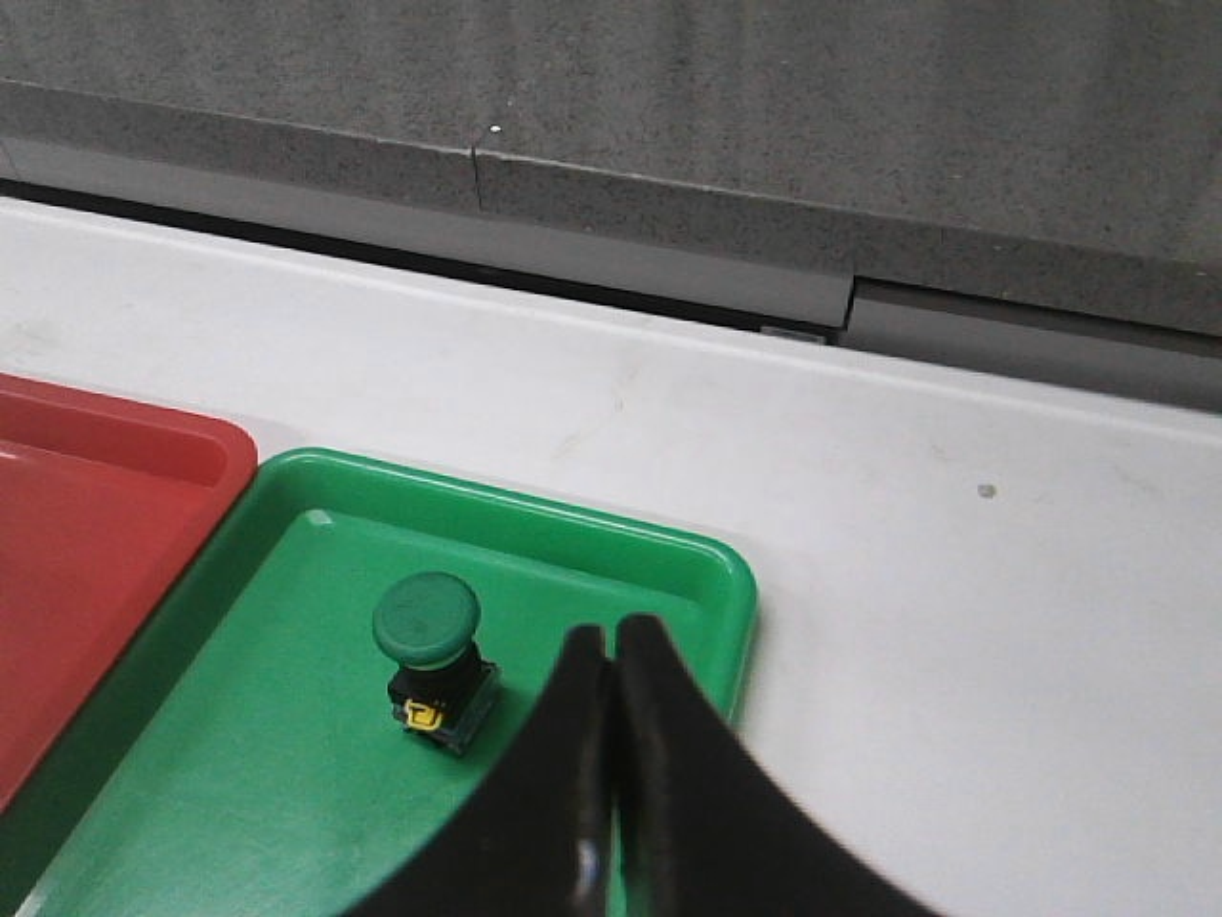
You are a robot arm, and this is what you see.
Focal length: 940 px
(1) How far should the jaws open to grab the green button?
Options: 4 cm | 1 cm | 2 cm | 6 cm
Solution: 4 cm
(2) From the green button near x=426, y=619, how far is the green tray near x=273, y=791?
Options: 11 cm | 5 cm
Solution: 11 cm
